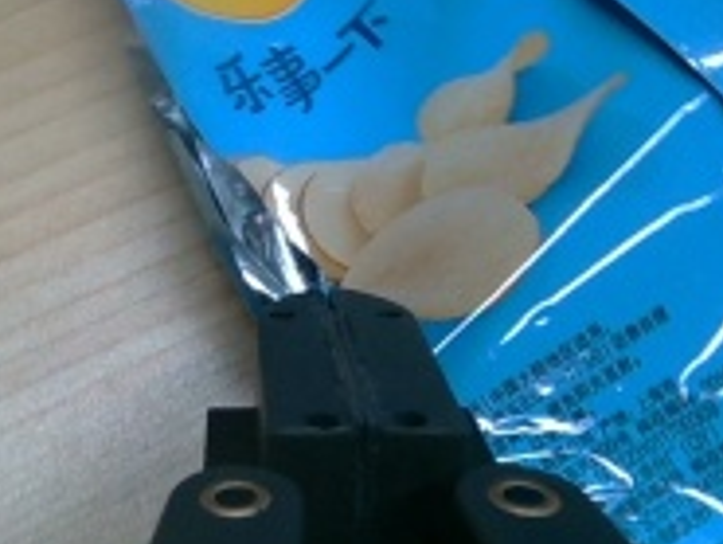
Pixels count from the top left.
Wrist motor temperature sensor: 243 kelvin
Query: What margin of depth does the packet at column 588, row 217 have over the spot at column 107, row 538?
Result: 1.6 in
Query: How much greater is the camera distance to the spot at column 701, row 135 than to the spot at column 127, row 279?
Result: 1.1 in
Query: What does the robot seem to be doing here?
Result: It seems to be gripping a snack packet by its edge, perhaps to pick it up.
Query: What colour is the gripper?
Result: The gripper is black.
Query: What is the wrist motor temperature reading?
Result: 243 kelvin
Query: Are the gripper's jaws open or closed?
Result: Closed or nearly closed
